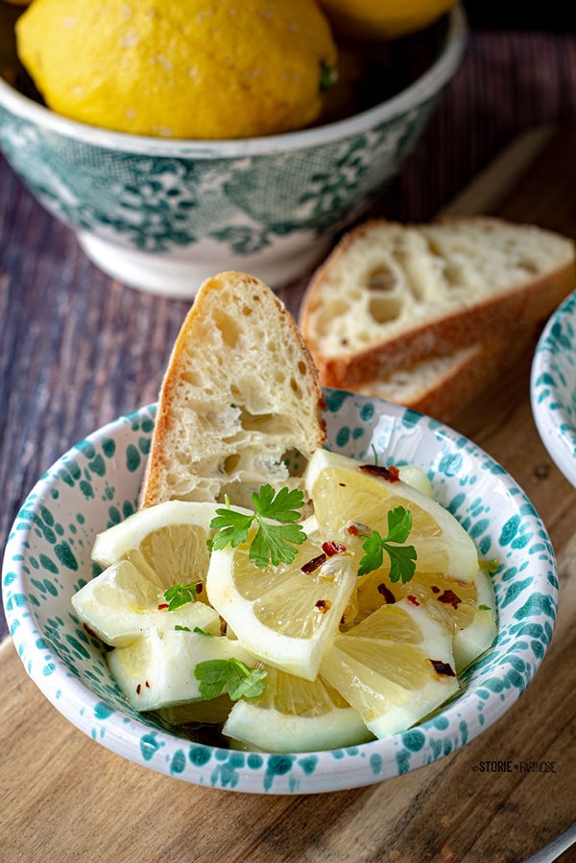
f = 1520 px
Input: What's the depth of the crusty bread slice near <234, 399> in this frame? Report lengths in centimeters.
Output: I'd say 52.8 cm.
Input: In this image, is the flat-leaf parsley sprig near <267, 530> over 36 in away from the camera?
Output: No.
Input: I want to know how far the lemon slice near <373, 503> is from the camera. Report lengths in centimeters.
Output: It's roughly 49.3 cm from the lens.
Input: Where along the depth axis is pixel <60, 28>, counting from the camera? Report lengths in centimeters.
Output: Pixel <60, 28> sits about 63.9 cm away.
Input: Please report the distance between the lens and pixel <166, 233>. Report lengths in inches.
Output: Its depth is about 27.1 in.
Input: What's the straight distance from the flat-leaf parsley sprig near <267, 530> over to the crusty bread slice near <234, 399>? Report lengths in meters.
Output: Just about 0.073 m.
